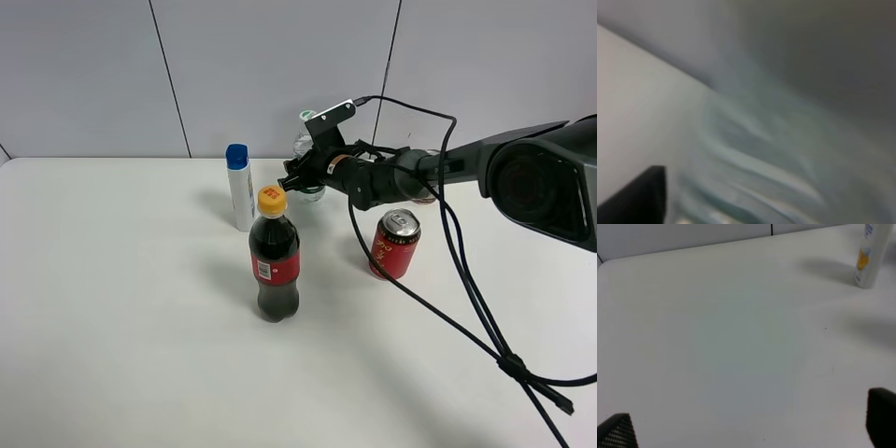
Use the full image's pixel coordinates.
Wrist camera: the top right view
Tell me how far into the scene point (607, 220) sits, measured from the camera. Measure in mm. 90 millimetres
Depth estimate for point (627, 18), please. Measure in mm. 277 millimetres
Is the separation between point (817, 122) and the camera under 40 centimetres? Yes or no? yes
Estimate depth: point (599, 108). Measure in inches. 9.3 inches
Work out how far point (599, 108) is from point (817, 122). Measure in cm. 16.1 centimetres
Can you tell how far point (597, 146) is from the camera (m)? 0.216 metres
